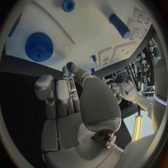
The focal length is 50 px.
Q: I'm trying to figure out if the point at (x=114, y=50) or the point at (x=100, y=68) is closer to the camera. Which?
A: the point at (x=114, y=50)
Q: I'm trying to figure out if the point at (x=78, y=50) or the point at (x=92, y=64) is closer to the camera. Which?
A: the point at (x=78, y=50)
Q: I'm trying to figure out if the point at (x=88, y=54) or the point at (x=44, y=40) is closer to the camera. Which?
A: the point at (x=44, y=40)
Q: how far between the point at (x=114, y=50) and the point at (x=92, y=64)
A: 0.110 metres
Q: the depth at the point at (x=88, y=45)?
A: 0.112 metres
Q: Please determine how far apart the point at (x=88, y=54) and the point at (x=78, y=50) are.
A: 0.039 metres
